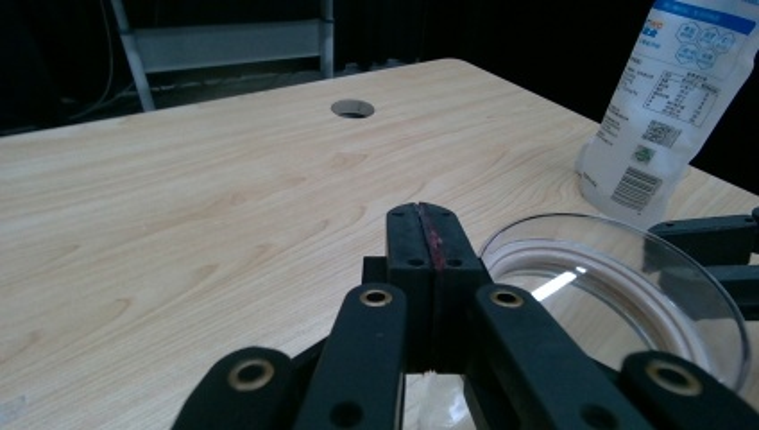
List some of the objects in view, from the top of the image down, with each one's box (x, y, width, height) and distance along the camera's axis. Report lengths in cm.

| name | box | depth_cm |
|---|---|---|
| gray metal frame | [111, 0, 222, 111] | 133.4 |
| clear plastic bottle | [576, 0, 183, 229] | 26.3 |
| clear glass bowl | [480, 213, 270, 178] | 14.1 |

